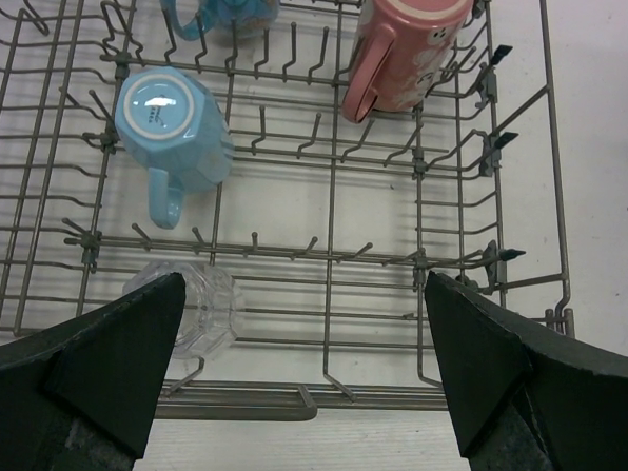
pixel [318, 23] vs pixel [427, 48] farther	Pixel [318, 23].
pixel [373, 278] depth	42.0 cm.
pixel [201, 35] or pixel [417, 114] farther away	Pixel [417, 114].
pixel [406, 250] observed depth	43.2 cm.
